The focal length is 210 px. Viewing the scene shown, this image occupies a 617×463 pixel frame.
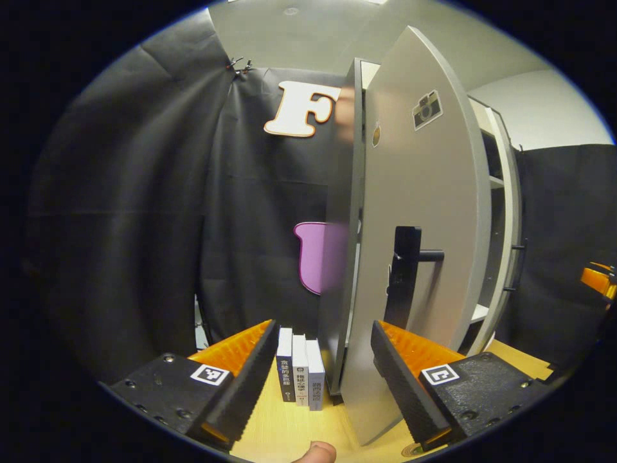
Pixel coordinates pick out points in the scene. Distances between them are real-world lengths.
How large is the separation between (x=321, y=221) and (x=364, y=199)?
34.1cm

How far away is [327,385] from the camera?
368mm

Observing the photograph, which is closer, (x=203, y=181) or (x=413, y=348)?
(x=413, y=348)

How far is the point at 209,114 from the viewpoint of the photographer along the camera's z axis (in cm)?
50.4

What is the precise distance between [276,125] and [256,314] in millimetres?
751

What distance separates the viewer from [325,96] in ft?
2.02

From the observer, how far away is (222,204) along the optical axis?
1.990 feet

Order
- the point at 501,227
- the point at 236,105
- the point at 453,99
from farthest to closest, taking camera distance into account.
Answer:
the point at 236,105, the point at 501,227, the point at 453,99

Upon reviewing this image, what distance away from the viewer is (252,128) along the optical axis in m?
0.61

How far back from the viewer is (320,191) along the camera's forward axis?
2.126 ft

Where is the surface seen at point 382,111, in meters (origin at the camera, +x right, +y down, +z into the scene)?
(0.106, -0.206, 0.244)

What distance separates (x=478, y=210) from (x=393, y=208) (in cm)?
13.1

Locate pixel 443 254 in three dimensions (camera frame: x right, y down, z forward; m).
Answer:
(0.098, 0.019, 0.126)

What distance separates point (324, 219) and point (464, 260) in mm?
562

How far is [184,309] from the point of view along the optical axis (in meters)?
0.45

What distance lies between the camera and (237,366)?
0.08 meters

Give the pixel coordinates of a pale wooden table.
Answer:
(289,431)
